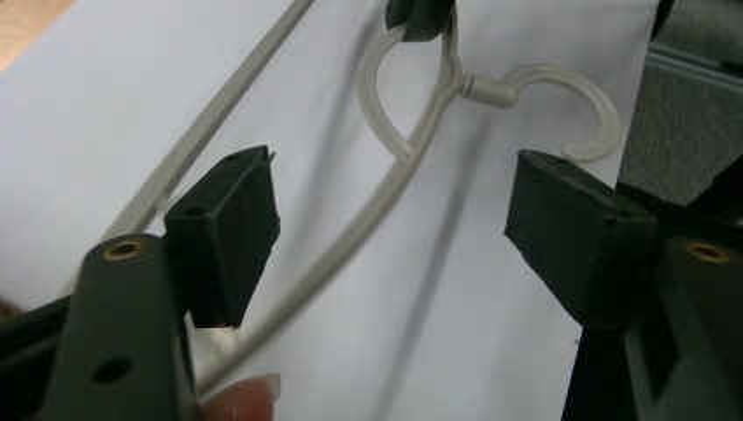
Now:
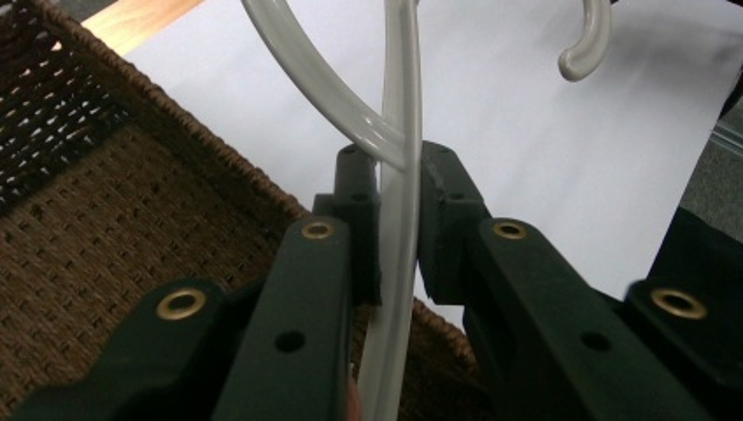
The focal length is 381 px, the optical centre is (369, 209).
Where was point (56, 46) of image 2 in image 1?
out of view
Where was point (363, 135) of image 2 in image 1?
moved
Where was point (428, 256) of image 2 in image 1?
on the gripper
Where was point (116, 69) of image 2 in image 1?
out of view
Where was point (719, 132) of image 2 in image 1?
[661, 55]
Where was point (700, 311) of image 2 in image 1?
on the gripper
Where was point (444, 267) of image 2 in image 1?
on the gripper
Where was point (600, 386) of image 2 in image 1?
on the gripper
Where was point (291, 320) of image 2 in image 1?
on the gripper
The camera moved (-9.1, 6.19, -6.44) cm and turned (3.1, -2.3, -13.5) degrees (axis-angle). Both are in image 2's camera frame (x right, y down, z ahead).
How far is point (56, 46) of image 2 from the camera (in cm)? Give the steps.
Match in image 1: out of view, so can't triangulate
Depth ≈ 26.4 cm
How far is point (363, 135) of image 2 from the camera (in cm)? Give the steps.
Match in image 1: it moved, so can't triangulate
Depth ≈ 9.9 cm
